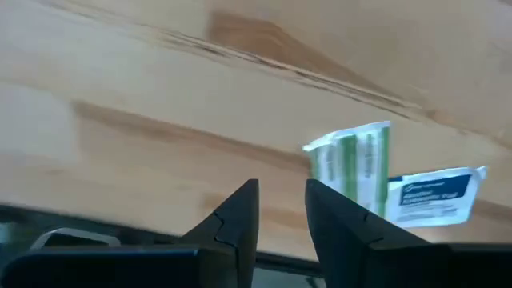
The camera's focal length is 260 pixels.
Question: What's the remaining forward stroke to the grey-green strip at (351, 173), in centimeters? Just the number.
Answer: 3.7

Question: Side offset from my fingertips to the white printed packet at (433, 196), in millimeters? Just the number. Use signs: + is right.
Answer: +98

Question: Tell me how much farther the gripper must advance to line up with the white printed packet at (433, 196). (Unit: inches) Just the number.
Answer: 1.8

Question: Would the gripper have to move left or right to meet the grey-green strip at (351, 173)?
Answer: right

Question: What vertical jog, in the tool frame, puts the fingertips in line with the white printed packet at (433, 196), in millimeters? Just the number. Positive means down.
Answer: +32

